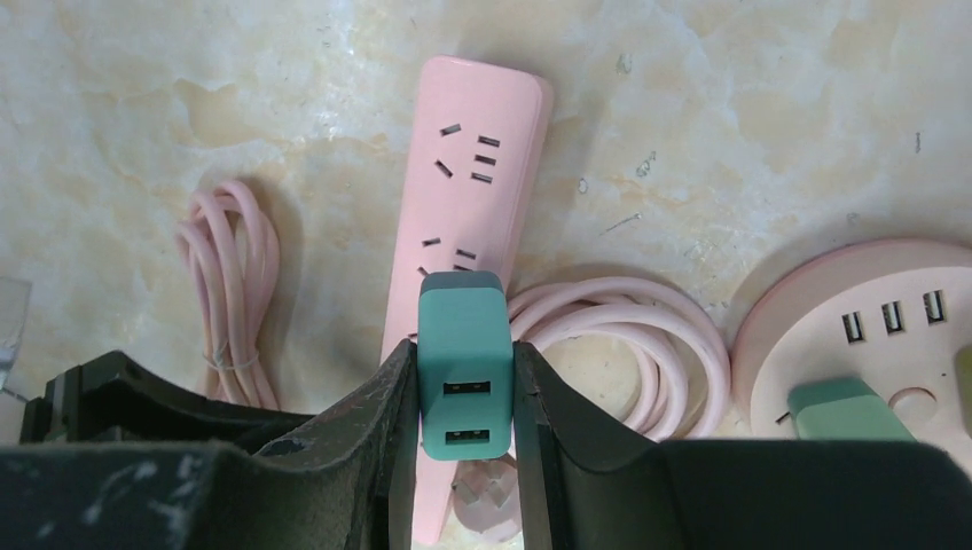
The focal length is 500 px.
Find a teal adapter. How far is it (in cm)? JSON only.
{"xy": [463, 321], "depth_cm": 13.8}
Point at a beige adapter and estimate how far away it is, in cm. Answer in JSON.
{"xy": [862, 317], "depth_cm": 16.8}
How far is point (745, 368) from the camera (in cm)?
19.6
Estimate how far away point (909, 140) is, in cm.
17.1
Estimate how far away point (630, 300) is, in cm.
20.8
